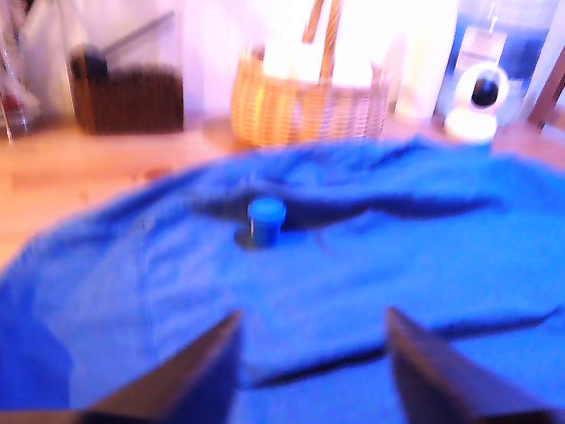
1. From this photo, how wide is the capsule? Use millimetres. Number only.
34
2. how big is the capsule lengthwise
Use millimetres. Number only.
49
